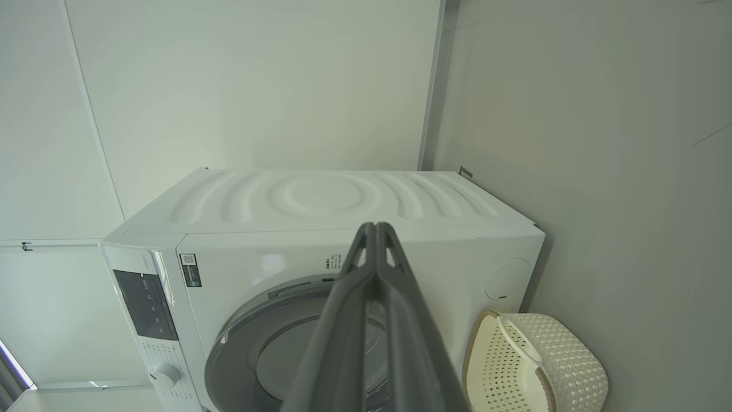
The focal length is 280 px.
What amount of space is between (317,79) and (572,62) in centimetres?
69.9

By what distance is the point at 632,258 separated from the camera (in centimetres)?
39.5

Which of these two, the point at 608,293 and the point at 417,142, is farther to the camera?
the point at 417,142

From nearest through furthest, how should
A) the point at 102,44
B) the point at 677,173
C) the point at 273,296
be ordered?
the point at 677,173 < the point at 273,296 < the point at 102,44

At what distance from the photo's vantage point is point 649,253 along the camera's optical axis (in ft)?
1.221

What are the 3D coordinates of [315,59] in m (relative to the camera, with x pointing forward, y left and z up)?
(0.888, 0.159, 0.541)

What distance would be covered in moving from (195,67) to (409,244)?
0.866 metres

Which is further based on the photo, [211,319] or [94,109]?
[94,109]

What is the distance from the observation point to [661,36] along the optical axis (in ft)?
1.158

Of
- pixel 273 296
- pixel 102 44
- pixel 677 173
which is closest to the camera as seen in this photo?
pixel 677 173

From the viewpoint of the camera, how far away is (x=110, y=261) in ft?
1.561

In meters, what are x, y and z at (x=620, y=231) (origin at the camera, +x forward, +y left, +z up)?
(0.411, -0.381, -0.002)

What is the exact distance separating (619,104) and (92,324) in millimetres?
1736

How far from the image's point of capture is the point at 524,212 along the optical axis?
607 millimetres

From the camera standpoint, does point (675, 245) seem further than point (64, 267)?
No

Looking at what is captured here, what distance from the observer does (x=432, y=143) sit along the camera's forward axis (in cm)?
105.7

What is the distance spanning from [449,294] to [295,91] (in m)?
0.785

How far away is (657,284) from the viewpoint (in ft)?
1.184

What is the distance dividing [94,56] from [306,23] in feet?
2.077

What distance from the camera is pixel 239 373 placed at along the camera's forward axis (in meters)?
0.556

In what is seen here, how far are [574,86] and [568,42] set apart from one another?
8.9cm

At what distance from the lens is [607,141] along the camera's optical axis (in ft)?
1.415

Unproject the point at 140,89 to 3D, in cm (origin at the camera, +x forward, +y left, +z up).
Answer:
(84.0, 68.9, 43.1)
